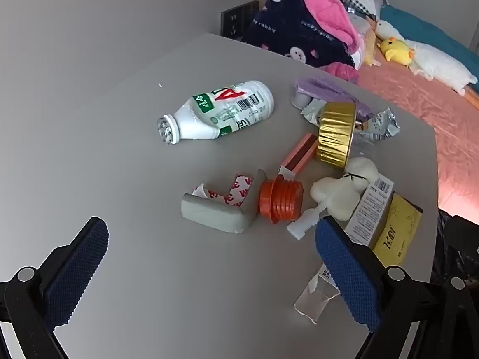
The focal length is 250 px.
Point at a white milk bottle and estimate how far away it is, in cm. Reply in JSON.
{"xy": [217, 112], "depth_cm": 28.1}
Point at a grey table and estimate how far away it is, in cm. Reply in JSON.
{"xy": [138, 303], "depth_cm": 17.4}
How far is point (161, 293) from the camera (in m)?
0.182
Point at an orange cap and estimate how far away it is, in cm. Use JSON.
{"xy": [281, 200], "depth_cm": 20.0}
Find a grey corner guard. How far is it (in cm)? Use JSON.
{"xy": [221, 215], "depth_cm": 20.0}
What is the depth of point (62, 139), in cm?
29.2
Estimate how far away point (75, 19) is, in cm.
25.4
